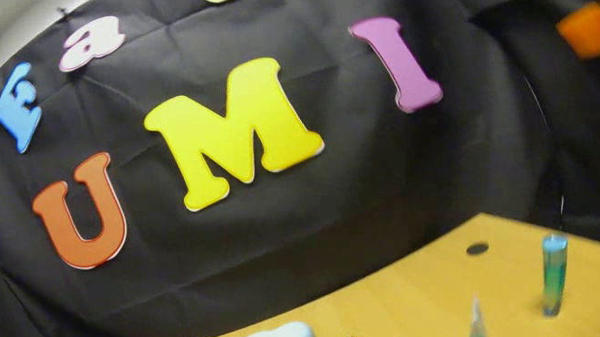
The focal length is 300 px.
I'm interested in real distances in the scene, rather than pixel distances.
What distance is there between the point at (469, 333) and the point at (152, 245)? Use a full sentence. As the crow flies, the point at (469, 333) to the point at (152, 245) is 67.8 cm.
What's the depth of the point at (225, 18) in this frame? Use a full sentence. The z-distance from the camera to the point at (225, 18) is 64.6 cm.
From where the camera stands, is the point at (198, 172) or the point at (469, 333) closer? Use a full sentence. Weighing the point at (198, 172) against the point at (469, 333) for camera distance, the nearer is the point at (469, 333).
Please report the distance between the lens and the point at (415, 251). Use a full sentence. The point at (415, 251) lies at roughly 66.3 cm from the camera.
Would you say the point at (161, 47) sits under 31 cm away from the camera? Answer yes or no. No
